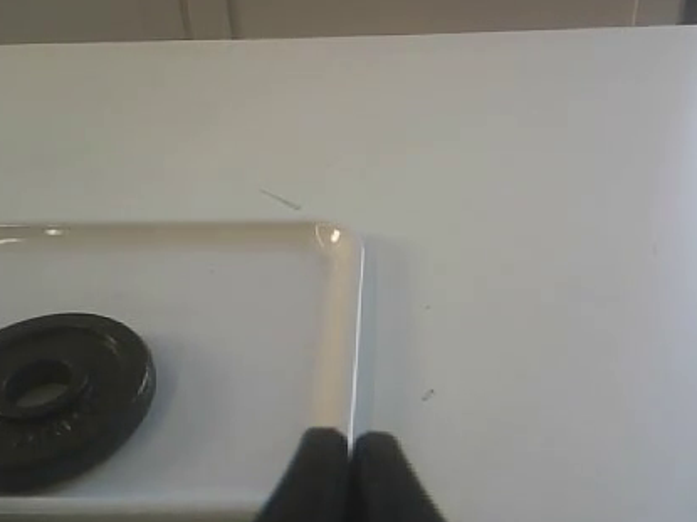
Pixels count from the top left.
In comparison with the white tray seen at (242, 309), is the black disc positioned left or right in the photo? Format: JSON
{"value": "left"}
In the image, is the white tray seen at (242, 309) up or down from the black disc? Format: JSON
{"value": "up"}
